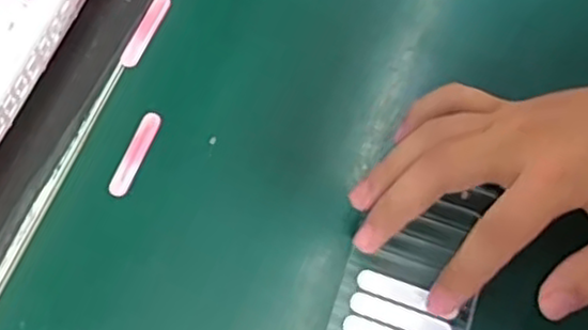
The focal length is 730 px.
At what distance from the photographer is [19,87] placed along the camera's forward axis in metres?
0.401

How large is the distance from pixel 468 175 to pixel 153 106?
0.614 ft

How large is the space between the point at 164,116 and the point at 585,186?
8.92 inches

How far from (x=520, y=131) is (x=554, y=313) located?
3.25 inches

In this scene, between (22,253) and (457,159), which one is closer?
(457,159)

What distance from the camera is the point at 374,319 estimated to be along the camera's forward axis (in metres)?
0.375

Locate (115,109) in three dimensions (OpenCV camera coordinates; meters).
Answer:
(-0.103, -0.032, 0.422)

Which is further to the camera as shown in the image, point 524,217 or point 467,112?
point 467,112

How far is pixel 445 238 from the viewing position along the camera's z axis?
1.271ft

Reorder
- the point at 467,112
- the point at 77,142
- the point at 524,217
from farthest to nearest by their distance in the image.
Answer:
the point at 77,142 → the point at 467,112 → the point at 524,217

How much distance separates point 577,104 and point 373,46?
0.123 metres

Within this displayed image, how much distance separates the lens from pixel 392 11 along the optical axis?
1.450ft

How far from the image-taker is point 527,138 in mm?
343

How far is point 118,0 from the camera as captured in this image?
44.6 cm

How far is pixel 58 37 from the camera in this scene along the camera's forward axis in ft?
1.366

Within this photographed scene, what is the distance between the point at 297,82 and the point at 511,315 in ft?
0.557

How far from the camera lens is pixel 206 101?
422 mm

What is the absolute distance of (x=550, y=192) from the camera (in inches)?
12.99

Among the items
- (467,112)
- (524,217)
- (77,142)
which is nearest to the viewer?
(524,217)

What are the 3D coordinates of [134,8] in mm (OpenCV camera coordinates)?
(-98, -97, 443)

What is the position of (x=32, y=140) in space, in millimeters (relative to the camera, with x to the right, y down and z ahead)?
(-149, -14, 416)

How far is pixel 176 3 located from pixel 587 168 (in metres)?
0.253

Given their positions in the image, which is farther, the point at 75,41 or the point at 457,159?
the point at 75,41
